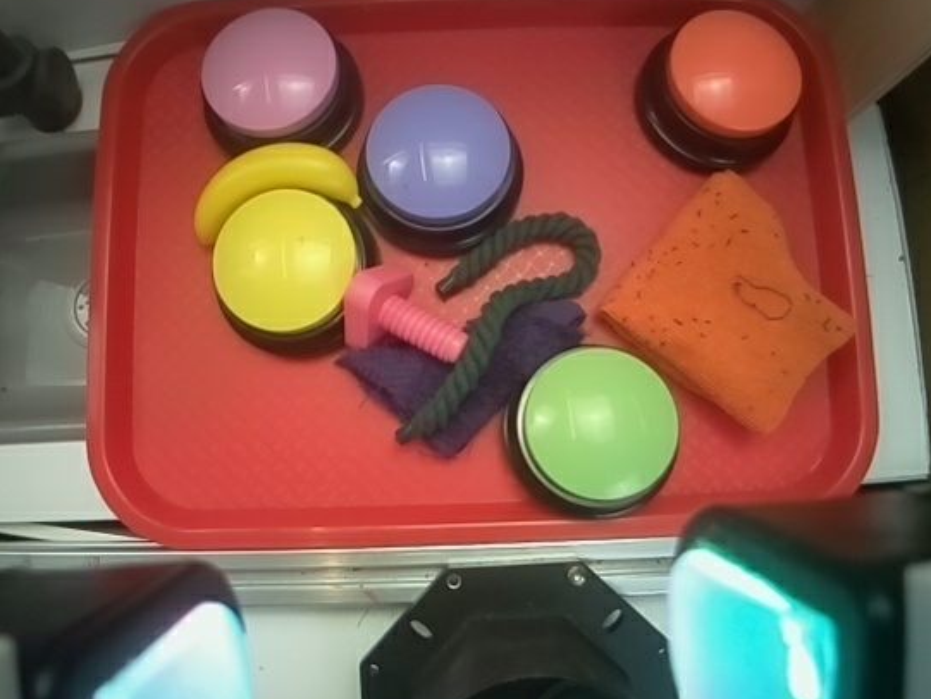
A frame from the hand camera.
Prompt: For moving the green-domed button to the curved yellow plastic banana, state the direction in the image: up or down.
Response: up

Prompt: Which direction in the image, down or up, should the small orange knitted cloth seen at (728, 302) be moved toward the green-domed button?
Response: down

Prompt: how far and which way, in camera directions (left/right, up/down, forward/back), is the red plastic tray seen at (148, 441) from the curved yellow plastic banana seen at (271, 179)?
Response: left: 0.075 metres, down: 0.135 metres and forward: 0.021 metres

